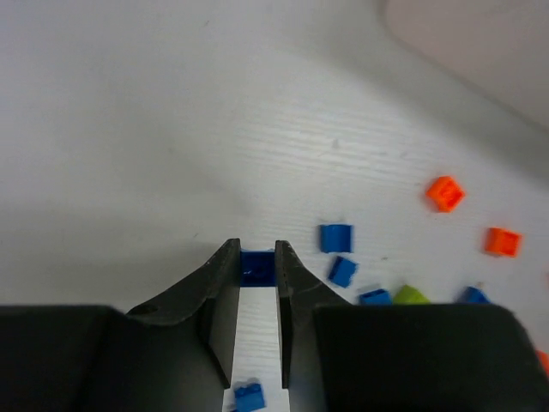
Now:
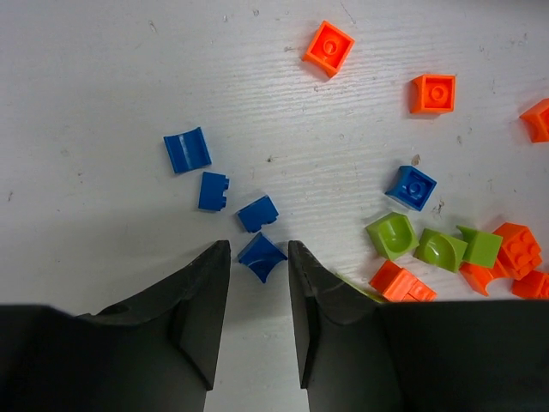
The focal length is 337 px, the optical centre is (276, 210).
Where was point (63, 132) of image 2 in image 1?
[251, 200]
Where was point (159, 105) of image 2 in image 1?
[323, 199]
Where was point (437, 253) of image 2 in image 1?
hidden
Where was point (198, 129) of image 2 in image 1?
[351, 226]
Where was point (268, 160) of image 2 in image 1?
[384, 259]
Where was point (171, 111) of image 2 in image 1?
[330, 206]
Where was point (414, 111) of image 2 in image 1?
[488, 249]
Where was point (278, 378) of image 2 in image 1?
out of view
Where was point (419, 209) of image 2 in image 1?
hidden
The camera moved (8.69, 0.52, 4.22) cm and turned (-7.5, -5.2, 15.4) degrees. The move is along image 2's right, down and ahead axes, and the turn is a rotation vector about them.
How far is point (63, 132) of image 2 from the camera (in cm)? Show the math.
Match in image 1: (251, 200)
Lens distortion: small
Corrected for the turn = (251, 200) rotated by (7.5, 5.2, -15.4) degrees = (273, 159)
Parallax in x = 273 − 63 = 210 px
Pixels from centre = 273 − 276 = -3 px
Depth = (focal length × move right − pixels from centre × move ahead) ÷ parallax = (337 × 8.69 − (-3) × 4.22) ÷ 210 = (2928.53 − (-12.66)) ÷ 210 = 2941.19 ÷ 210 = 14.0 cm
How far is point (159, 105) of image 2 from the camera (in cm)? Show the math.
Match in image 1: (323, 199)
Lens distortion: small
Corrected for the turn = (323, 199) rotated by (7.5, 5.2, -15.4) degrees = (345, 138)
Parallax in x = 345 − 159 = 186 px
Pixels from centre = 345 − 276 = 69 px
Depth = (focal length × move right − pixels from centre × move ahead) ÷ parallax = (337 × 8.69 − 69 × 4.22) ÷ 186 = (2928.53 − 291.18) ÷ 186 = 2637.35 ÷ 186 = 14.2 cm
